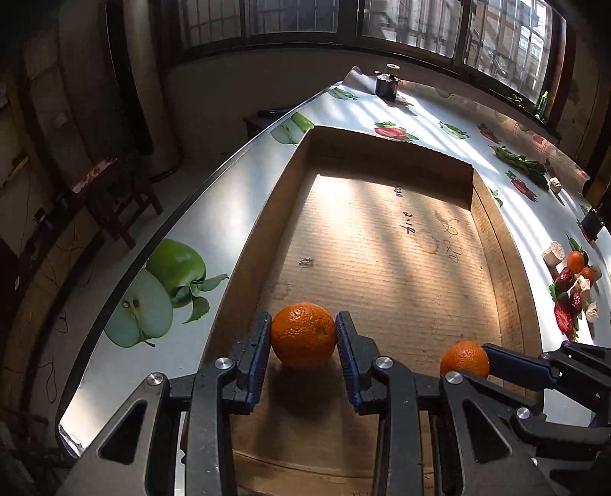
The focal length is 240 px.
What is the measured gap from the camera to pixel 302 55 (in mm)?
927

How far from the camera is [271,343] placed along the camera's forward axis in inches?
4.23

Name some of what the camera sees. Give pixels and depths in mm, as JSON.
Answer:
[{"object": "cardboard box", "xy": [382, 244], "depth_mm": 178}]

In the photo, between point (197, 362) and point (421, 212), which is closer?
point (197, 362)

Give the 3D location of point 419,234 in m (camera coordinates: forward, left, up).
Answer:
(0.186, -0.100, 0.019)

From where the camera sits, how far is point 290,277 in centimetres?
16.1

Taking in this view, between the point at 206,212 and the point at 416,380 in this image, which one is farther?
the point at 206,212

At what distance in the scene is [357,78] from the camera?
0.468 m

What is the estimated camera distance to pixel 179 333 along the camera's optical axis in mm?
131

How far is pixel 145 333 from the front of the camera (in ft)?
0.404

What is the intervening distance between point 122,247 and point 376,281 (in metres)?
1.494

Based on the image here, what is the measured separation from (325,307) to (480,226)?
18.7 centimetres

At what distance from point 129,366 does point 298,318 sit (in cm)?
11.8

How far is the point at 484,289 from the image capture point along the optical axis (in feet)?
0.510

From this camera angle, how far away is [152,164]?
1380 millimetres

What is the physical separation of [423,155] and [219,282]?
245 millimetres

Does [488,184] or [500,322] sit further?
[488,184]

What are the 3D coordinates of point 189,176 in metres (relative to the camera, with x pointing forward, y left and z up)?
(1.506, 0.842, 0.594)
